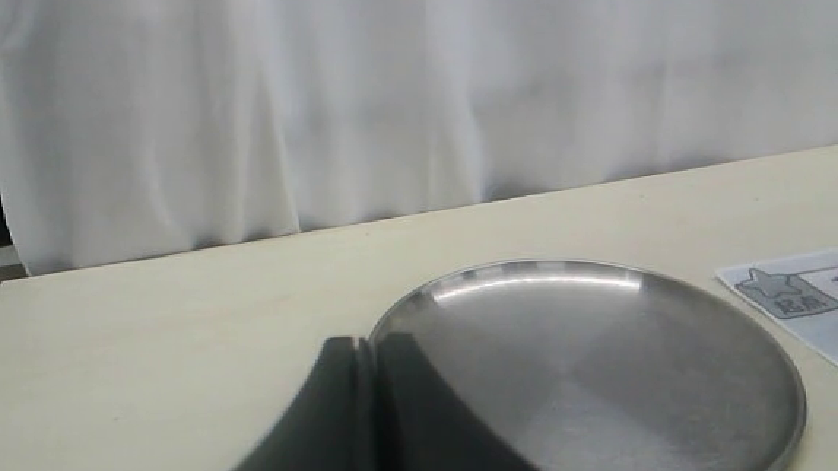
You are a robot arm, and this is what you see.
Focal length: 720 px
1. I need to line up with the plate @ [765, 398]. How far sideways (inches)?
right: 8.8 inches
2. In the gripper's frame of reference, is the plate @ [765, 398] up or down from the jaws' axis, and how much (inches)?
down: 6.4 inches
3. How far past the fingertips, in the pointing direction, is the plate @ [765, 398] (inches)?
approx. 9.8 inches
